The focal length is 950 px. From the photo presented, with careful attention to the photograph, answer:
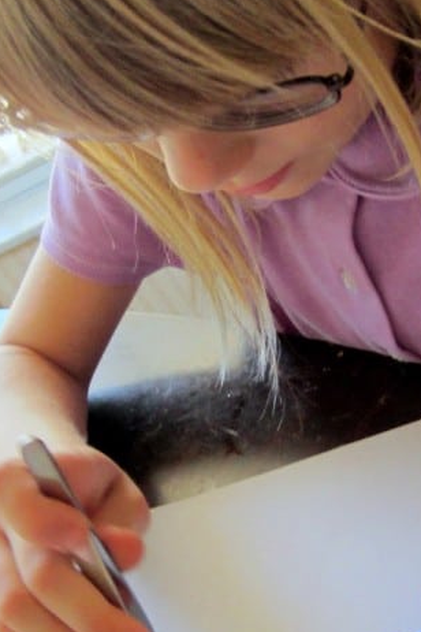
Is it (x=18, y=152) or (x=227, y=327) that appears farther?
(x=18, y=152)

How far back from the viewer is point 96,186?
67cm

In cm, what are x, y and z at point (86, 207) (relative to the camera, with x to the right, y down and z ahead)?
(-9, -8, 68)

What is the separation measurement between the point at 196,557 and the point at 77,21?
310mm

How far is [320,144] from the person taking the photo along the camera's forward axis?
0.52m

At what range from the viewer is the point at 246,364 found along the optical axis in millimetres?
652

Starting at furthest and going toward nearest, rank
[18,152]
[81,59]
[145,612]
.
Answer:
[18,152] → [145,612] → [81,59]

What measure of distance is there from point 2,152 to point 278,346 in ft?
2.59

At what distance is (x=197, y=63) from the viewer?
380mm

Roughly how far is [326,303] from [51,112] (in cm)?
33

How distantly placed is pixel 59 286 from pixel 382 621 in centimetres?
36

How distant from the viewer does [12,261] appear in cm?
127

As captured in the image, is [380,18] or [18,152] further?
[18,152]

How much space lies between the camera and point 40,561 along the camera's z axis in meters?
0.49

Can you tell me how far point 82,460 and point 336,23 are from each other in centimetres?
30

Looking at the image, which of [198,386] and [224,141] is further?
[198,386]

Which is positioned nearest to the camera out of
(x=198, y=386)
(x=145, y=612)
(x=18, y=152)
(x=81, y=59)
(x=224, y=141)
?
(x=81, y=59)

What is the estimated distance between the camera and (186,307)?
4.23 ft

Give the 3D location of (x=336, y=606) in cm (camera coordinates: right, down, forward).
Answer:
(7, 15, 49)

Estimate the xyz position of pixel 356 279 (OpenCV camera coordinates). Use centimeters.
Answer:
(10, -2, 64)

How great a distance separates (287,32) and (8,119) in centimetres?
15

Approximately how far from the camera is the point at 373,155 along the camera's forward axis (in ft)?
1.84

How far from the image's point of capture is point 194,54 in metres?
0.38
